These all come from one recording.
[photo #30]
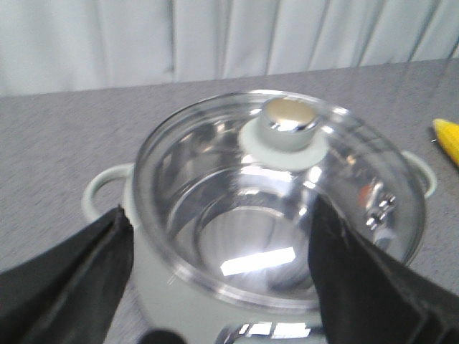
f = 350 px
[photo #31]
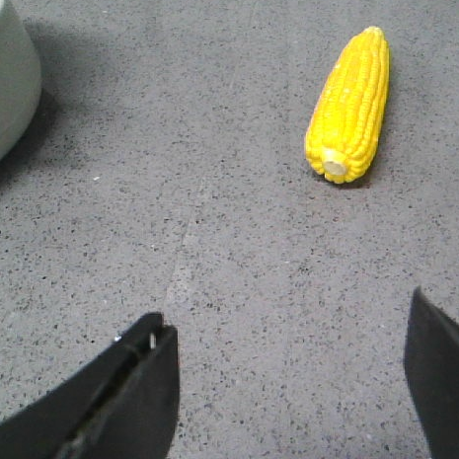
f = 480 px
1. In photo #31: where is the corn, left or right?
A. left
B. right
B. right
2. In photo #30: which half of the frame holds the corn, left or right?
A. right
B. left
A. right
